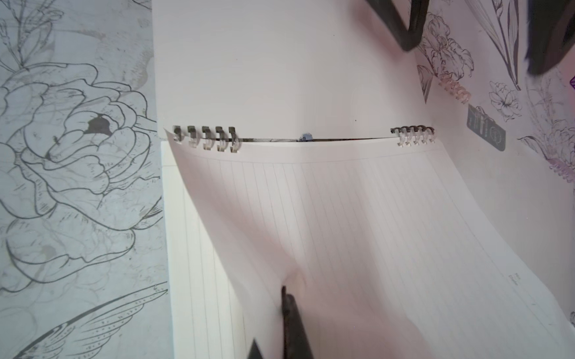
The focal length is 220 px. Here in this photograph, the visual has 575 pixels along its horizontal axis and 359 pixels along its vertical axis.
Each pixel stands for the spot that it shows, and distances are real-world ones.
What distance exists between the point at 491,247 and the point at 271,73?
0.28 meters

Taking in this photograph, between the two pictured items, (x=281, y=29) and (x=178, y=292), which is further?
(x=281, y=29)

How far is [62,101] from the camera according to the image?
5.79 inches

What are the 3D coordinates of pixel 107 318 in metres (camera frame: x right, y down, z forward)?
(-0.113, 0.081, 0.134)

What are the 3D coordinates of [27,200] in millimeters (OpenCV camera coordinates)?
(-162, 12, 131)

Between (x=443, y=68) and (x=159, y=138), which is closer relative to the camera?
(x=159, y=138)

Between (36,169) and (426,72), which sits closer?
(36,169)

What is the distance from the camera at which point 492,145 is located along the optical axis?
27.8cm

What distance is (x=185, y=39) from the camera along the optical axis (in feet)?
0.59

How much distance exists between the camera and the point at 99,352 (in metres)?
0.13

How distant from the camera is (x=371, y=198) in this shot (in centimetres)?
19.4

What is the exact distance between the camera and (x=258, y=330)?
14.6 cm

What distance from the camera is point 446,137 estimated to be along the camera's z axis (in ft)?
0.83

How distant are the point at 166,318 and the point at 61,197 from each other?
0.10 meters

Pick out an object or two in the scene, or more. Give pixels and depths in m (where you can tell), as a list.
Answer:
- lined page (361, 228)
- coils (204, 142): 0.169 m
- open notebook (276, 57): 0.190 m

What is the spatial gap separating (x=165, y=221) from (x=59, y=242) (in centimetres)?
6.1

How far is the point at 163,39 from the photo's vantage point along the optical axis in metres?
0.18

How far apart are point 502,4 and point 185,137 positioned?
512 millimetres
